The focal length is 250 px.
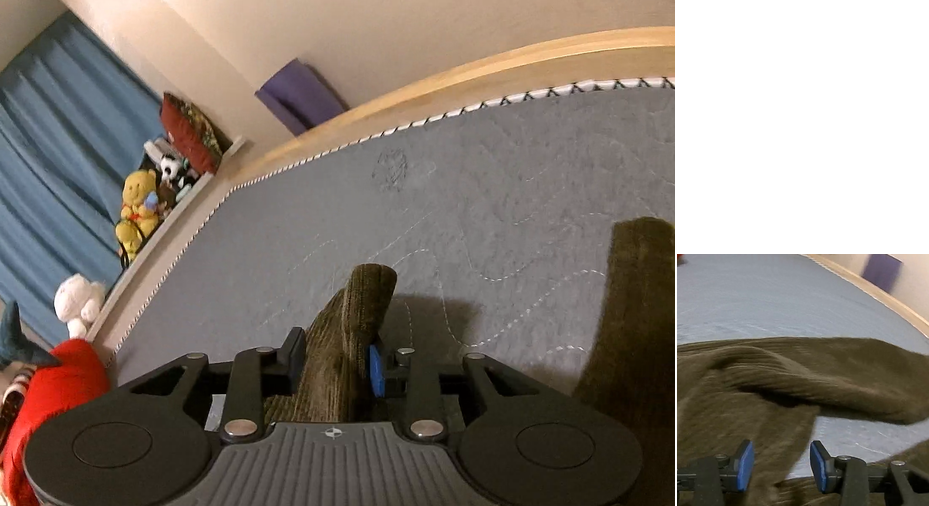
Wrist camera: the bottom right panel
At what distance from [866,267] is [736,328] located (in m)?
1.352

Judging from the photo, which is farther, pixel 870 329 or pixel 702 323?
pixel 870 329

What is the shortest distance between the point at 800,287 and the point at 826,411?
625 mm

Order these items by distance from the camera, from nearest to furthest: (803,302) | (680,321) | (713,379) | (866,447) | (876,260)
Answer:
(713,379) → (866,447) → (680,321) → (803,302) → (876,260)

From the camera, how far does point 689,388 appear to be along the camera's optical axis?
0.239 meters

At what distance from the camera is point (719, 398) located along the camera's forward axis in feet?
0.811

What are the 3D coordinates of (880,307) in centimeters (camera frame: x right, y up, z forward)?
(35.5, 33.4, 108.1)

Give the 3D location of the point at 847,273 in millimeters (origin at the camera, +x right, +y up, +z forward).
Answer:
(268, 631, 1376)

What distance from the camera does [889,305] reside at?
1.182 metres

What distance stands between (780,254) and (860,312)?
721mm

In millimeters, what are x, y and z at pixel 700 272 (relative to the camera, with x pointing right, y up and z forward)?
(-295, 322, 646)

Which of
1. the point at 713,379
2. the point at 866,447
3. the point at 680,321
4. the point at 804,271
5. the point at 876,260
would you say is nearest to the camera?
the point at 713,379

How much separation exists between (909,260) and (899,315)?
66.3 cm

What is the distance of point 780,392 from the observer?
272 mm

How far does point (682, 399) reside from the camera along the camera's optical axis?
228 millimetres

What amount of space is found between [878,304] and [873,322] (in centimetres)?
36.8

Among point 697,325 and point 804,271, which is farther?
point 804,271

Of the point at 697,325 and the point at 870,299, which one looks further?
the point at 870,299

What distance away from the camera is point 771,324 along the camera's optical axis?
1.682ft

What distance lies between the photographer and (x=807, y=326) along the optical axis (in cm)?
56.7

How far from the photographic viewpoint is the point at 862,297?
3.607 ft

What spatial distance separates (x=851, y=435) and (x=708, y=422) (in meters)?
0.187

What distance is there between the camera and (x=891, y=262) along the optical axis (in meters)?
1.436
